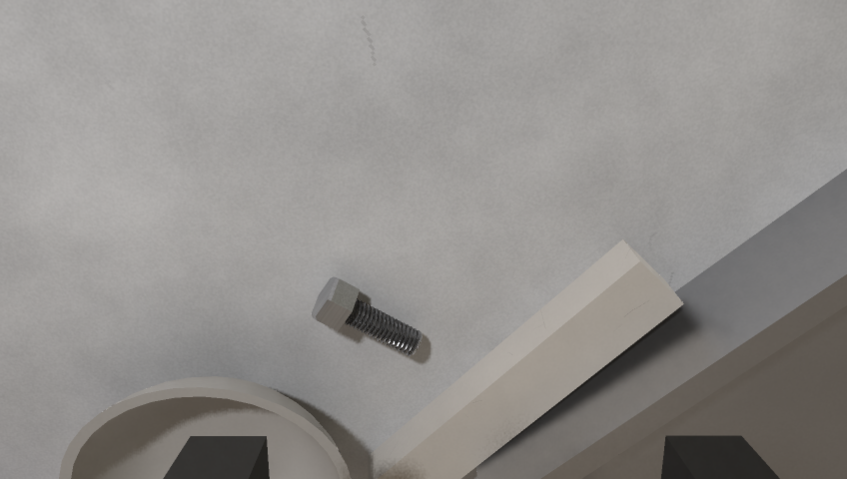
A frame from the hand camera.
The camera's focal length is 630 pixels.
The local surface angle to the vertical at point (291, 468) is 66 degrees.
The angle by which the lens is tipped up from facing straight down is 27 degrees.
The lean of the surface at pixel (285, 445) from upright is 90 degrees.
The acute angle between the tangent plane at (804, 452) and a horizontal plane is 0 degrees.
